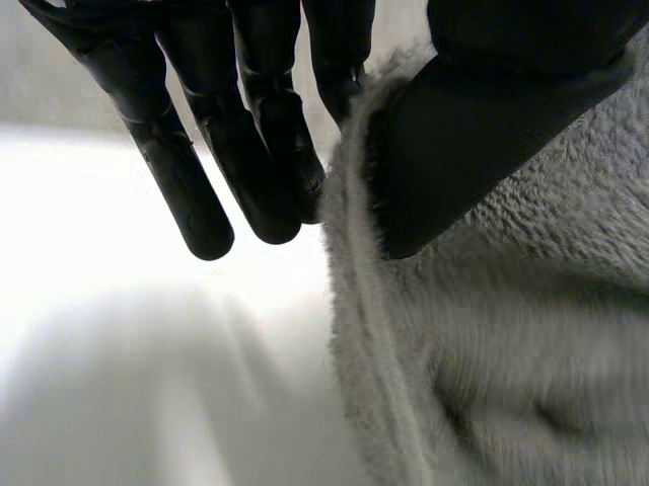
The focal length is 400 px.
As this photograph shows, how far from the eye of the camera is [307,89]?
662 millimetres

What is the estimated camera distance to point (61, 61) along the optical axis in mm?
521

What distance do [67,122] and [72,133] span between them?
1.6cm

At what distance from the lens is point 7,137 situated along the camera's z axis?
52.2 centimetres

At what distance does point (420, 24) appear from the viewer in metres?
0.693

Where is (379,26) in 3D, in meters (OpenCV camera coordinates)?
(0.091, -0.370, 0.664)

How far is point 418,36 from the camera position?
0.701 metres

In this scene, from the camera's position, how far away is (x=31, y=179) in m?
0.433

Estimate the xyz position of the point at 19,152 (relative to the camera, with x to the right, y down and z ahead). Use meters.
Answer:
(-0.379, -0.117, 0.489)

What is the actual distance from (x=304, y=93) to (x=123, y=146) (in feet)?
0.968

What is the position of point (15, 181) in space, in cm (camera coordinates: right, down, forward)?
(-33.2, -6.9, 42.2)

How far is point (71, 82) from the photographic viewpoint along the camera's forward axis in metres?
0.535

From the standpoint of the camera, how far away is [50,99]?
1.750 ft

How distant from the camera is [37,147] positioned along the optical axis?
0.511 meters
